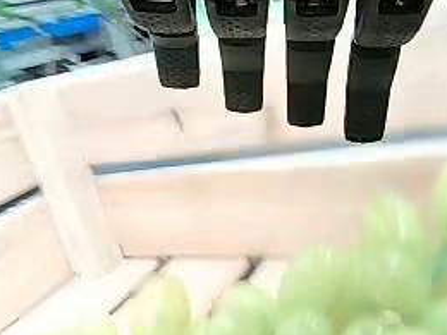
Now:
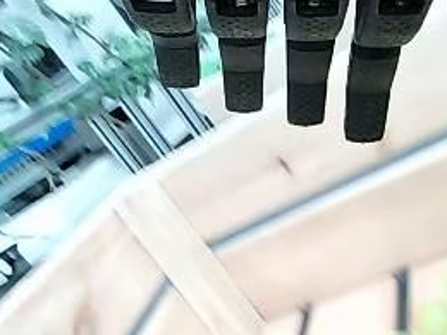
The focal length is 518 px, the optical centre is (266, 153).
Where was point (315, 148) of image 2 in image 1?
[208, 112]
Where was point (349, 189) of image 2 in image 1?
[230, 162]
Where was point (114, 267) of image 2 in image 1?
out of view
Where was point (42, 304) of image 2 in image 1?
out of view
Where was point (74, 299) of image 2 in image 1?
out of view
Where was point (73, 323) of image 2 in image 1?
out of view
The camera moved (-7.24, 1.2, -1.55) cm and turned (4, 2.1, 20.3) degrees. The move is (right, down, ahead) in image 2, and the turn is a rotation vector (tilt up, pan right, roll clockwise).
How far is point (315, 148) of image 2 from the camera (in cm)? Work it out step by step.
Same point in image 1: (208, 112)
Lens distortion: small
Corrected for the turn = (208, 112) rotated by (-4, -2.1, -20.3) degrees = (185, 173)
Disparity in x = 185 - 315 = -130 px
Pixels from centre = 185 - 266 = -81 px
Depth = (focal length · move right - pixels from centre · move ahead) / disparity = (518 · (-7.24) - (-81) · (-1.55)) / (-130) = (-3750.32 - 125.55) / (-130) = -3875.87 / (-130) = 29.8 cm
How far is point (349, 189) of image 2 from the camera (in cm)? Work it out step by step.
Same point in image 1: (230, 162)
Lens distortion: small
Corrected for the turn = (230, 162) rotated by (-4, -2.1, -20.3) degrees = (223, 213)
Disparity in x = 223 - 349 = -126 px
Pixels from centre = 223 - 266 = -43 px
Depth = (focal length · move right - pixels from centre · move ahead) / disparity = (518 · (-7.24) - (-43) · (-1.55)) / (-126) = (-3750.32 - 66.65) / (-126) = -3816.97 / (-126) = 30.3 cm
